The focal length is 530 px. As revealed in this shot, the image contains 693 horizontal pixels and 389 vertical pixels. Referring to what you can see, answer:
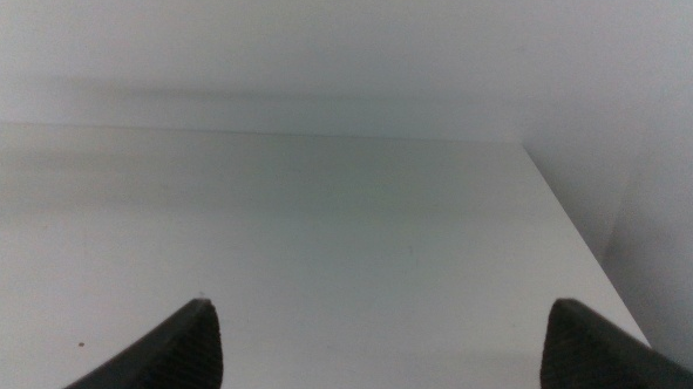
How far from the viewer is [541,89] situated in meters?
0.62

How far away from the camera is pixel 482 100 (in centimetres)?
62.2

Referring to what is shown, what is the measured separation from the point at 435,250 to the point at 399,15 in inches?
10.83

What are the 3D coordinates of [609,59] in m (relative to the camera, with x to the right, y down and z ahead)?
(0.294, -0.151, 0.597)

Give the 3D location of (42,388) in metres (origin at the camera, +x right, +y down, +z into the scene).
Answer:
(-0.170, 0.109, 0.296)

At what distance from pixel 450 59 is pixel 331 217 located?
0.25 metres

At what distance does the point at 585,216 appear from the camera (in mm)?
702

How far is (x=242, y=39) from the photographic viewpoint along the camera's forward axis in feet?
1.92

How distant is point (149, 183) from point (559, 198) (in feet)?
1.64

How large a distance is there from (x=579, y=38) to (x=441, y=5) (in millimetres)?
159

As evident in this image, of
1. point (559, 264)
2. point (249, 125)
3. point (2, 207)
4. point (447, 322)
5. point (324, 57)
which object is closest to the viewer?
point (447, 322)

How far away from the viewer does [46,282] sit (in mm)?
378

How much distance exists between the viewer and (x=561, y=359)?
10.9cm

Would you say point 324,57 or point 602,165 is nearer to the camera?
point 324,57

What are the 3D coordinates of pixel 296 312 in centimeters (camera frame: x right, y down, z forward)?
(-3.5, 8.1, 36.2)

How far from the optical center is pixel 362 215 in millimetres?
482

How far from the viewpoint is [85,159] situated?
565mm

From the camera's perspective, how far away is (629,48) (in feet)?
1.94

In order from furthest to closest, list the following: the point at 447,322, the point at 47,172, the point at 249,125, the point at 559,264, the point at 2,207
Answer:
1. the point at 249,125
2. the point at 47,172
3. the point at 2,207
4. the point at 559,264
5. the point at 447,322

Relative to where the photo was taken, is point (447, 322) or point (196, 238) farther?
point (196, 238)

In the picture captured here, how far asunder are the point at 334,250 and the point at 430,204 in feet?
0.41

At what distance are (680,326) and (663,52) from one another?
30.1 centimetres
